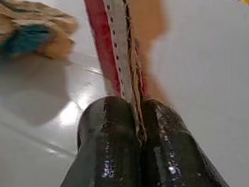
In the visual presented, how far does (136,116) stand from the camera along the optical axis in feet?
0.291

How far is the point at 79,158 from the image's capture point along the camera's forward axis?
0.073 meters

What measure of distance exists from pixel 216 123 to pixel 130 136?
0.227m

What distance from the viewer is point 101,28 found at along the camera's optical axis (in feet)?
0.367

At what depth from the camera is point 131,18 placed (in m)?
0.103

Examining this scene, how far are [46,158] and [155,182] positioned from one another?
0.565 feet

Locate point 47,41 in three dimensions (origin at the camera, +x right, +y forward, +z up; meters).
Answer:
(-0.063, 0.289, 0.042)

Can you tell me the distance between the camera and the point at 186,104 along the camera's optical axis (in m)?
0.310

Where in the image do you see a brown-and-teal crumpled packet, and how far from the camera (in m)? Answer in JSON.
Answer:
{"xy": [6, 25], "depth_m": 0.306}

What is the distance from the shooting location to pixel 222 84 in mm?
349

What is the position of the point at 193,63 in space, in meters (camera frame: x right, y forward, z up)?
(0.072, 0.380, 0.032)

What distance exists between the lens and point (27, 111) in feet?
0.876

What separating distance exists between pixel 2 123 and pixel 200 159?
206mm

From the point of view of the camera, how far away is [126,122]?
0.083 meters

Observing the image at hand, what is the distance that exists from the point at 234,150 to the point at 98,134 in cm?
21.2
